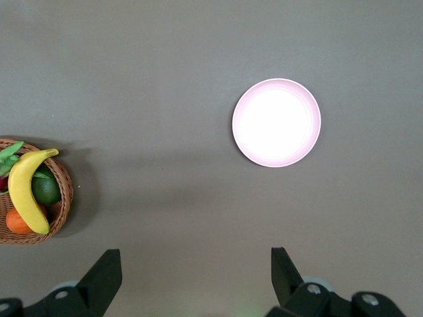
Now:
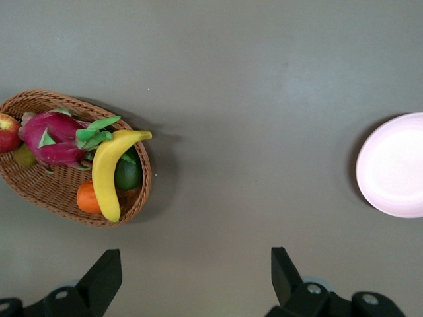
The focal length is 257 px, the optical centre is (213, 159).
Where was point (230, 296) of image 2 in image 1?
[174, 278]
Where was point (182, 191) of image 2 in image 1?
[105, 195]
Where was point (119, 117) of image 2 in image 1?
[23, 142]
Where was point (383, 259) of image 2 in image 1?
[287, 208]
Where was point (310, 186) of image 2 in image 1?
[208, 162]
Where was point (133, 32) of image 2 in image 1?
[27, 71]
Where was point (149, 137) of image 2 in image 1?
[55, 152]
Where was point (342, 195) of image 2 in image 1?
[235, 163]
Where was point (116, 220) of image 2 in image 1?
[47, 232]
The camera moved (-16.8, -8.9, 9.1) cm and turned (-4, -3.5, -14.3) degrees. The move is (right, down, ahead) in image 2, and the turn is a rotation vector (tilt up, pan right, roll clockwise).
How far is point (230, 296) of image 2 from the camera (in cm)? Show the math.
Match in image 1: (174, 278)
Lens distortion: small
With the camera's turn undone = (174, 278) rotated by (4, 3.5, 14.3) degrees = (166, 245)
Parallax in x = 166 − 230 = -64 px
Pixels from centre = 166 − 213 = -47 px
Depth = (focal length × move right − pixels from centre × move ahead) / parallax = (257 × (-16.8) − (-47) × 9.1) / (-64) = (-4317.6 − (-427.7)) / (-64) = -3889.9 / (-64) = 60.8 cm
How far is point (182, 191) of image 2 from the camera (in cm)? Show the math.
Match in image 1: (105, 195)
Lens distortion: small
With the camera's turn undone = (105, 195) rotated by (4, 3.5, 14.3) degrees = (120, 151)
Parallax in x = 120 − 182 = -62 px
Pixels from centre = 120 − 213 = -93 px
Depth = (focal length × move right − pixels from centre × move ahead) / parallax = (257 × (-16.8) − (-93) × 9.1) / (-62) = (-4317.6 − (-846.3)) / (-62) = -3471.3 / (-62) = 56.0 cm
